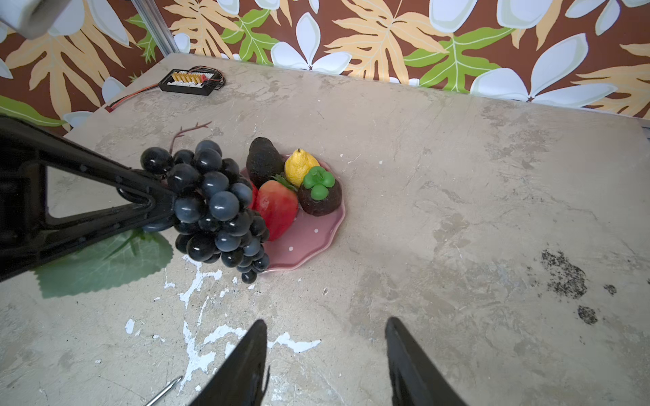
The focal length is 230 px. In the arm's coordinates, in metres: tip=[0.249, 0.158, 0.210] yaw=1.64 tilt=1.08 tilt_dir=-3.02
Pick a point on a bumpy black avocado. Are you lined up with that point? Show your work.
Bumpy black avocado: pixel (265, 162)
Where the gripper would land if lowered straight down: (338, 358)
Offset right in the image ≈ -0.096 m
Offset up in the image ≈ 0.226 m
Image right, in the arm's axes = (cos(yaw), sin(yaw)) = (cos(1.64), sin(1.64)) = (-0.069, 0.998)
Image up, in the arm's axes = (-sin(yaw), cos(yaw)) = (-0.998, -0.069)
Move = offset right × image right + offset up × image up = -0.096 × (-0.069, 0.998) + 0.226 × (-0.998, -0.069) = (-0.219, -0.111) m
New position = tip + move = (0.249, 0.158) + (-0.219, -0.111) = (0.030, 0.047) m
Length of the move = √((-0.219)² + (-0.111)²) = 0.246 m
Lined up (within 0.02 m)? 0.246 ≥ 0.02, so no
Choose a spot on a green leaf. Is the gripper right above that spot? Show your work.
Green leaf: pixel (132, 254)
Where the gripper would land if lowered straight down: (338, 358)
Offset right in the image ≈ -0.111 m
Offset up in the image ≈ 0.041 m
Image right, in the arm's axes = (cos(yaw), sin(yaw)) = (cos(1.64), sin(1.64)) = (-0.069, 0.998)
Image up, in the arm's axes = (-sin(yaw), cos(yaw)) = (-0.998, -0.069)
Move = offset right × image right + offset up × image up = -0.111 × (-0.069, 0.998) + 0.041 × (-0.998, -0.069) = (-0.033, -0.114) m
New position = tip + move = (0.249, 0.158) + (-0.033, -0.114) = (0.216, 0.044) m
Length of the move = √((-0.033)² + (-0.114)²) = 0.119 m
Lined up (within 0.02 m)? 0.119 ≥ 0.02, so no
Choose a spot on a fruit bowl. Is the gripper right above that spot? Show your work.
Fruit bowl: pixel (308, 237)
Where the gripper would land if lowered straight down: (338, 358)
Offset right in the image ≈ -0.037 m
Offset up in the image ≈ 0.137 m
Image right, in the arm's axes = (cos(yaw), sin(yaw)) = (cos(1.64), sin(1.64)) = (-0.069, 0.998)
Image up, in the arm's axes = (-sin(yaw), cos(yaw)) = (-0.998, -0.069)
Move = offset right × image right + offset up × image up = -0.037 × (-0.069, 0.998) + 0.137 × (-0.998, -0.069) = (-0.134, -0.046) m
New position = tip + move = (0.249, 0.158) + (-0.134, -0.046) = (0.115, 0.112) m
Length of the move = √((-0.134)² + (-0.046)²) = 0.142 m
Lined up (within 0.02 m)? 0.142 ≥ 0.02, so no
